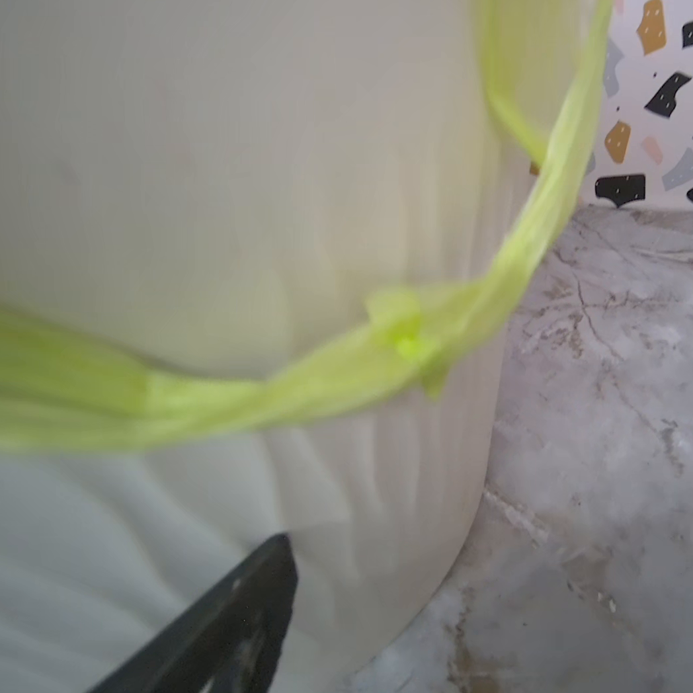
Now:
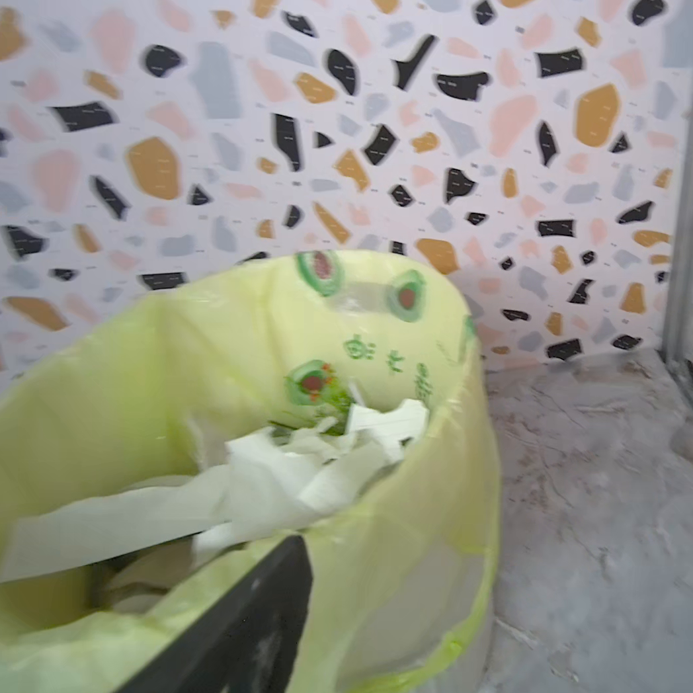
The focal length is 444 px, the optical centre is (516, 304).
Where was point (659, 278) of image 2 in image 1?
out of view
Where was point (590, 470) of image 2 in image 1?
[651, 321]
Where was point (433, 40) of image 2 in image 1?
out of view
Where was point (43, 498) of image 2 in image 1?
out of view
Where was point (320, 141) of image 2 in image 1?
out of view
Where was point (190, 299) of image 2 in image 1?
out of view
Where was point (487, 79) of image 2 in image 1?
out of view
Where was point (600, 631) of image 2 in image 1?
[659, 539]
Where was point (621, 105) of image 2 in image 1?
out of view
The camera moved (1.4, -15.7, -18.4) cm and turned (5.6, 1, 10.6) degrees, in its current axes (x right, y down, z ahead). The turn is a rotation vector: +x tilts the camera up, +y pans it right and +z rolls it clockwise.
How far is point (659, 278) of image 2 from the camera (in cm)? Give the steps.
Same point in image 1: out of view, so can't triangulate
Estimated depth ≈ 65.0 cm
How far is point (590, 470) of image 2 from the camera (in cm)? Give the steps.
Same point in image 1: (651, 321)
Lens distortion: small, but non-square pixels can throw off triangulation
Estimated depth ≈ 52.6 cm
